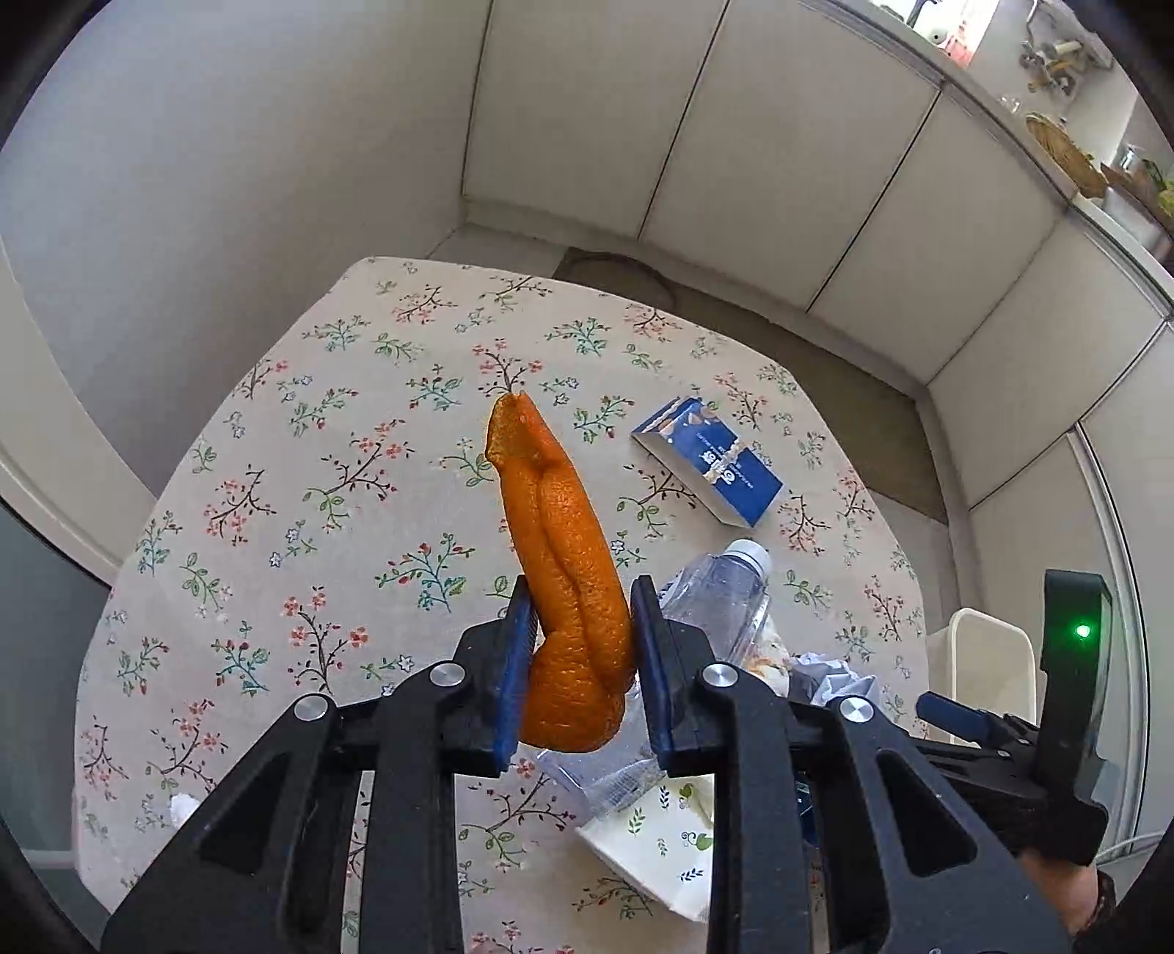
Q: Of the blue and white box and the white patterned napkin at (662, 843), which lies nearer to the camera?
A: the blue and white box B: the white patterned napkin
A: B: the white patterned napkin
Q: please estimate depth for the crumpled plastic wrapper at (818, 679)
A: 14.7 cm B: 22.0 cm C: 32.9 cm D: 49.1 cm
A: B: 22.0 cm
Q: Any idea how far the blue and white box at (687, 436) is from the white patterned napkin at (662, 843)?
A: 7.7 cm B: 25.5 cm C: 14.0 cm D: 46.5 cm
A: B: 25.5 cm
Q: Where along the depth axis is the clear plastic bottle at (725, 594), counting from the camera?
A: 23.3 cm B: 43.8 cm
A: A: 23.3 cm
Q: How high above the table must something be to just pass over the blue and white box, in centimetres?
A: 2.5 cm
